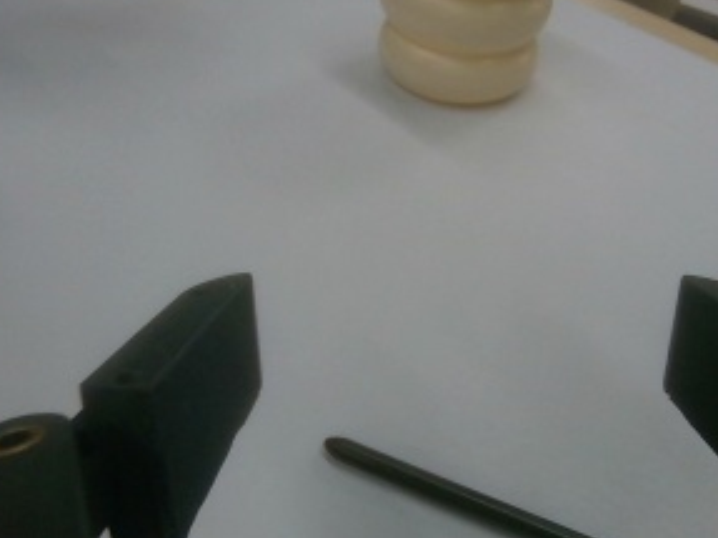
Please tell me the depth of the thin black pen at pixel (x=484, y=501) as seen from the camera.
About 6.6in from the camera.

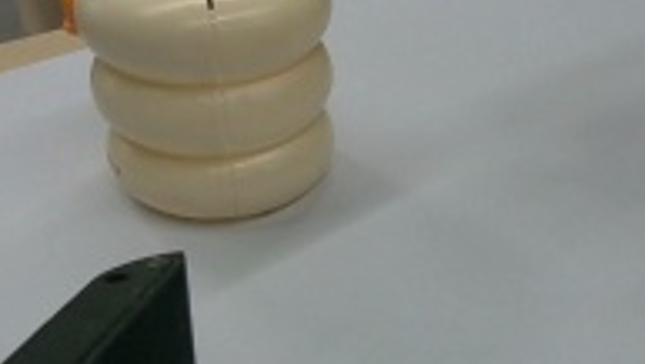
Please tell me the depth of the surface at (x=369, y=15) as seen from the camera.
About 21.1in from the camera.

